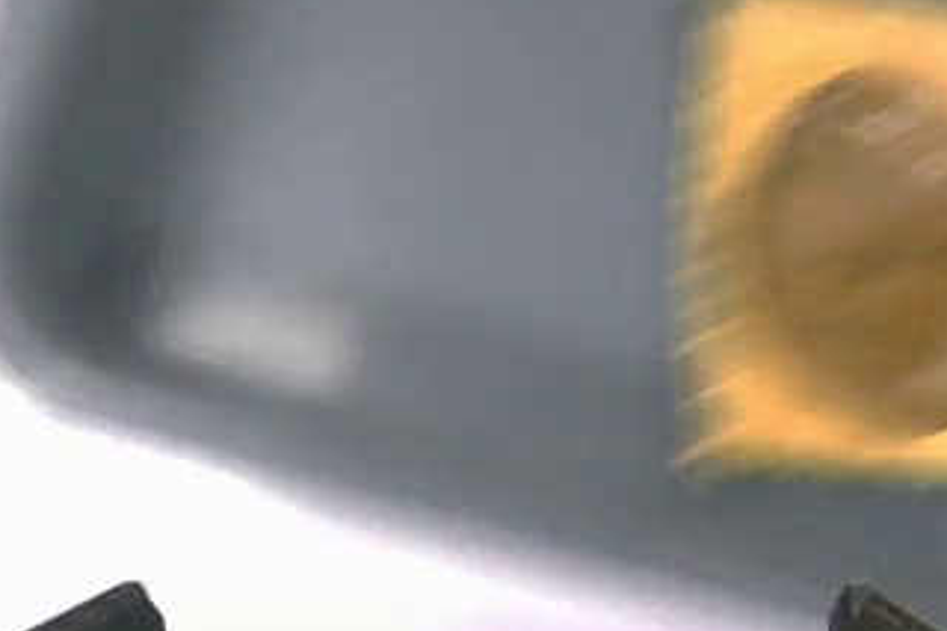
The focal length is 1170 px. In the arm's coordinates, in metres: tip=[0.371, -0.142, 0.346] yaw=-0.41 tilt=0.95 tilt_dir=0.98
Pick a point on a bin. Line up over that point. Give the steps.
Bin: pixel (356, 134)
Going straight down, the gripper lands at: (326, 545)
Offset right in the image ≈ 0.010 m
Offset up in the image ≈ 0.166 m
Image right, in the arm's axes = (cos(yaw), sin(yaw)) = (cos(-0.41), sin(-0.41)) = (0.917, -0.399)
Image up, in the arm's axes = (-sin(yaw), cos(yaw)) = (0.399, 0.917)
Move = offset right × image right + offset up × image up = 0.010 × (0.917, -0.399) + 0.166 × (0.399, 0.917) = (0.075, 0.148) m
Target = tip + move = (0.371, -0.142) + (0.075, 0.148) = (0.446, 0.006) m
Length of the move = √(0.075² + 0.148²) = 0.166 m
Lined up before the move (within 0.02 m)? 0.166 ≥ 0.02, so no
